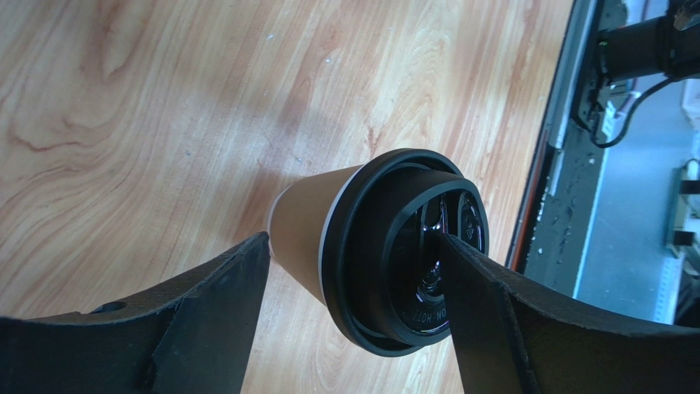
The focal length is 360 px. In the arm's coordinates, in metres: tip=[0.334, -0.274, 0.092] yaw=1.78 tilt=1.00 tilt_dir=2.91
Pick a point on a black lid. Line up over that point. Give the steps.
Black lid: at (409, 200)
Where the gripper would land: (353, 245)
Gap right in the image ~ 0.004 m
Gap up in the image ~ 0.019 m
Image right, in the arm's axes = (cos(yaw), sin(yaw)) = (cos(1.78), sin(1.78)) = (-0.208, 0.978)
Image up, in the arm's axes = (-sin(yaw), cos(yaw)) = (-0.978, -0.208)
Move = gap right * image right + gap up * image up = 0.004 * (-0.208, 0.978) + 0.019 * (-0.978, -0.208) = (-0.019, 0.000) m
New position = tip + move = (0.334, -0.274) + (-0.019, 0.000) = (0.315, -0.274) m
Length of the move = sqrt((-0.019)**2 + 0.000**2) = 0.019 m
Lined up to begin with (within 0.02 m)? 0.019 < 0.02, so yes
